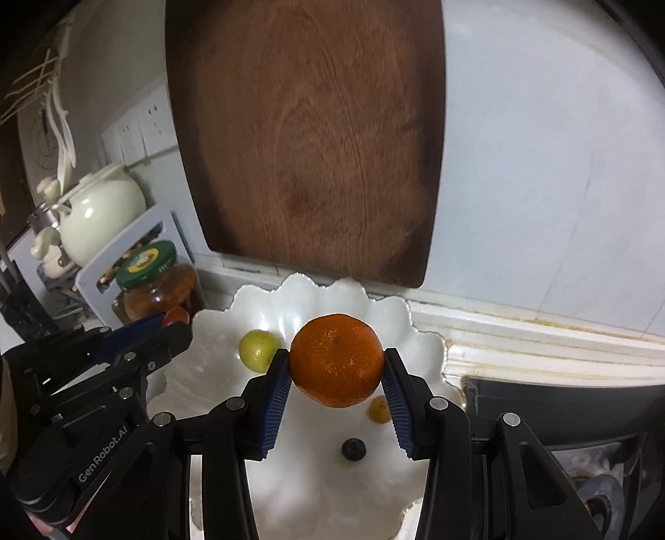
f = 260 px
1. Cropping away the upper part of the picture bit by bit, which of the dark berry @ (353,449) or the green fruit @ (258,349) is the last to remain?
the dark berry
2. Which would a tape measure from the camera show a bigger reading for, the dark berry @ (353,449) or the orange @ (335,359)?
the dark berry
3. After applying np.flipud to the image, which would appear lower, the green fruit @ (258,349) or the dark berry @ (353,449)?
the green fruit
4. For someone standing across from the camera and looking straight back at it, is the small yellow fruit @ (378,409) to the left or right of the green fruit @ (258,349)?
left
5. If pixel size alone were used to judge real size, would that method overestimate or underestimate the orange @ (335,359) relative to the small yellow fruit @ (378,409)?
overestimate
